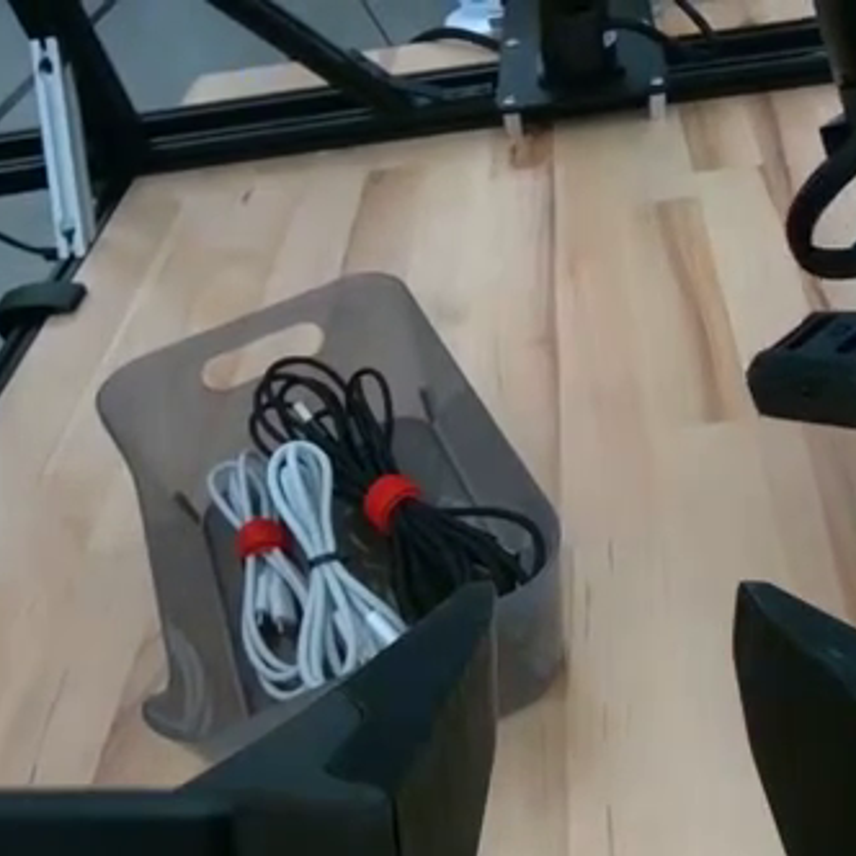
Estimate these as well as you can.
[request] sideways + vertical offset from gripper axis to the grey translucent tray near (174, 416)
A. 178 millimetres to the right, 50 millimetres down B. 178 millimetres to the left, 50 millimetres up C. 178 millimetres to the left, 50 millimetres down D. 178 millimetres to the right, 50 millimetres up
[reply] C
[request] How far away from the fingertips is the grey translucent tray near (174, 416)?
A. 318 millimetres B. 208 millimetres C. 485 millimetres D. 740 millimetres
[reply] A
